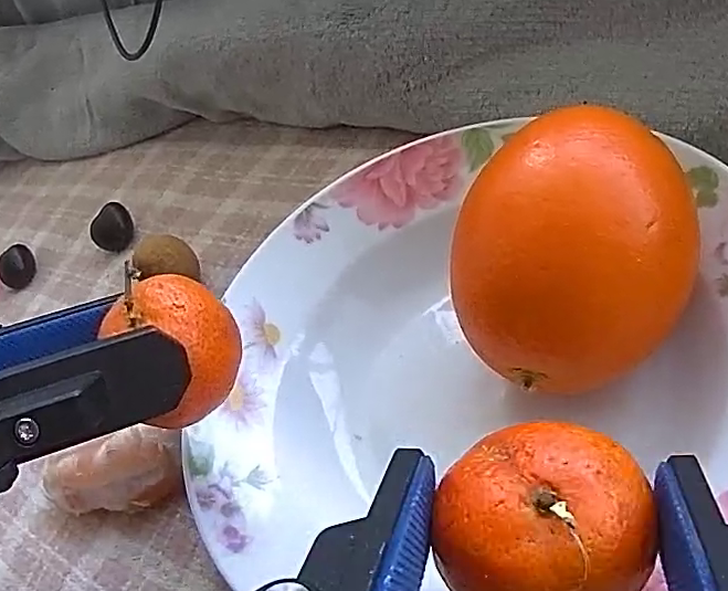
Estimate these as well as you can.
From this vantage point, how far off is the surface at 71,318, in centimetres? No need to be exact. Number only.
17
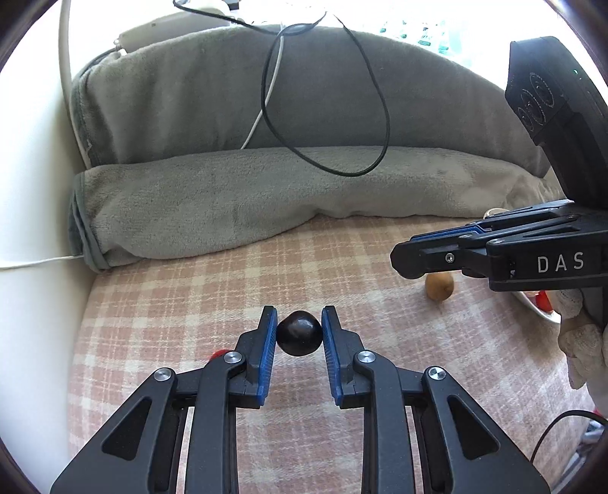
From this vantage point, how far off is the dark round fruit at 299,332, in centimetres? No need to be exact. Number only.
11
